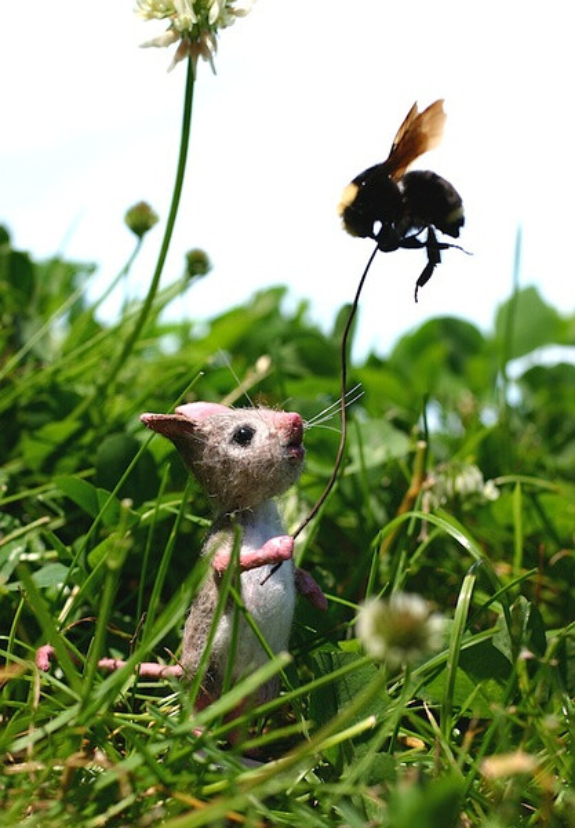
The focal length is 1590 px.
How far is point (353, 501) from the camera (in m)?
0.330
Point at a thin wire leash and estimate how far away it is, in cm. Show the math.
Position in the image: (344, 413)
Edges: (261, 584), (377, 244)
Apparent span = sqrt((377 - 261)^2 + (584 - 244)^2) = 359 px
Actual span ≈ 5.6 cm
Distance from the camera = focal length * actual span / apparent span = 1590 * 5.6 / 359 = 24.8 cm
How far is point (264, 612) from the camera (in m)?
0.239
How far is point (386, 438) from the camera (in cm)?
34.3
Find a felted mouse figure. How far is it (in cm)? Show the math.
Position in the image: (251, 512)
Edges: (237, 410), (259, 700)
Apparent span = sqrt((259 - 237)^2 + (700 - 410)^2) = 291 px
Actual span ≈ 4.5 cm
Distance from the camera = focal length * actual span / apparent span = 1590 * 4.5 / 291 = 24.6 cm
